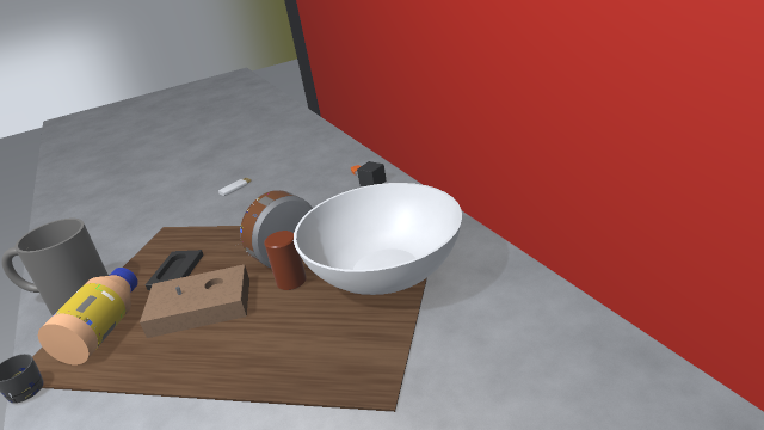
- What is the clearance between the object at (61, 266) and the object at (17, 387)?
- about 3.5 in
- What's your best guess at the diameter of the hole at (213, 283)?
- about 0.8 in
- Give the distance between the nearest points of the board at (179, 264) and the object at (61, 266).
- about 1.7 in
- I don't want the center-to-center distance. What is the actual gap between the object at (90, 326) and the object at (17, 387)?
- about 0.6 in
